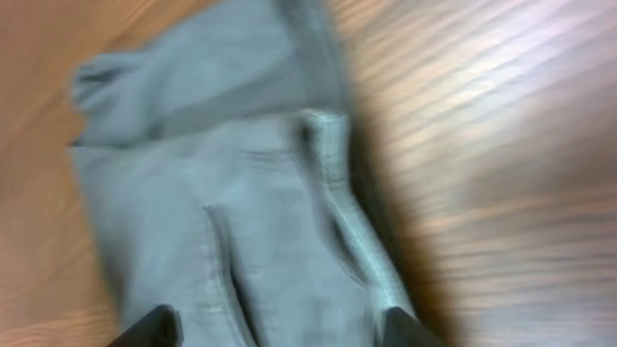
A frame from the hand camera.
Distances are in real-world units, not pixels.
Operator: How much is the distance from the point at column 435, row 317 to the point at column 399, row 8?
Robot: 17.1 cm
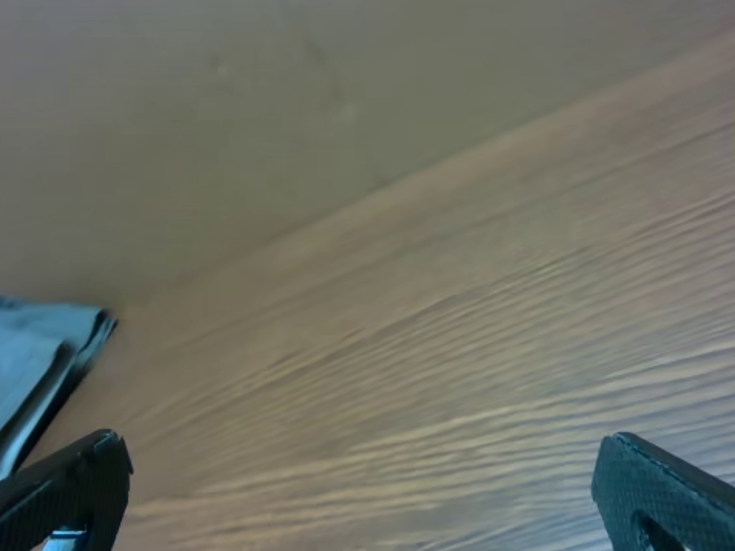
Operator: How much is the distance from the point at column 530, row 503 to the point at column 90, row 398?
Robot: 54.3 cm
